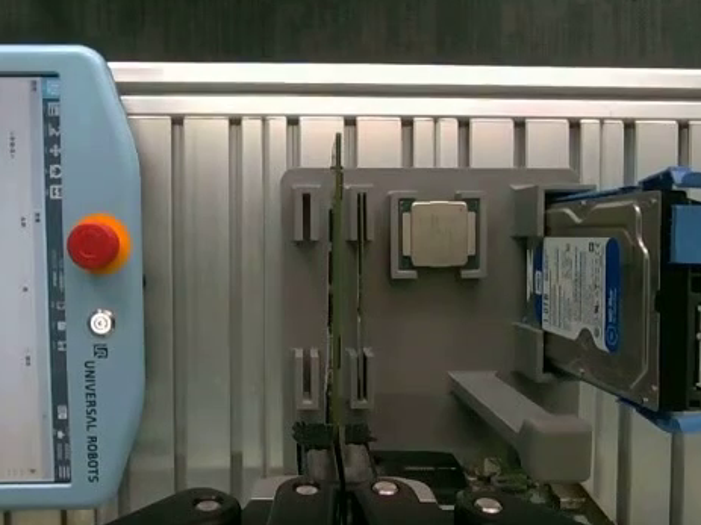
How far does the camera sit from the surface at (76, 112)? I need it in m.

Roughly 0.355 m from the viewpoint.

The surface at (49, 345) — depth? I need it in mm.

The surface at (49, 345) sits about 369 mm away.

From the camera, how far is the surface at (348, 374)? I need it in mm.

Approximately 402 mm.

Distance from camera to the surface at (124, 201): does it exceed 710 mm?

nope

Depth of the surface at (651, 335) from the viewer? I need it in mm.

I'd say 283 mm.

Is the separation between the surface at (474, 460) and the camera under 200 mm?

nope

